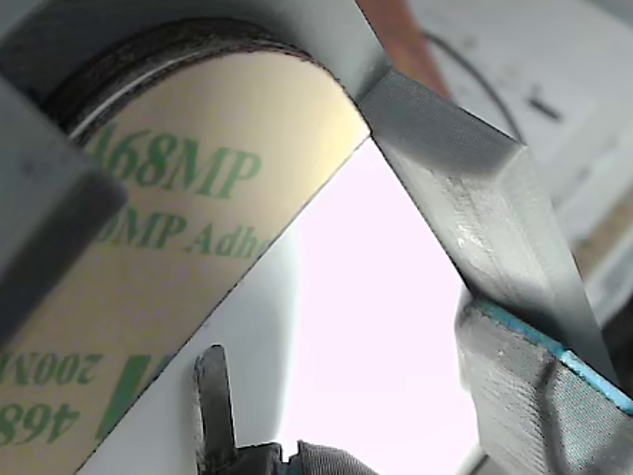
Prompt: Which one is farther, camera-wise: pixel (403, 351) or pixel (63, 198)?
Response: Pixel (403, 351).

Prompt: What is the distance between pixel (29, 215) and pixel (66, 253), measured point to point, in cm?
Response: Around 0.4 cm.

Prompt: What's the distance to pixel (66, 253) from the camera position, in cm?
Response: Around 7.0 cm.

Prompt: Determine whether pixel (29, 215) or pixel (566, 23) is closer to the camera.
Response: Pixel (29, 215).

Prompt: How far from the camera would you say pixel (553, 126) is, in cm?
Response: Around 161.5 cm.

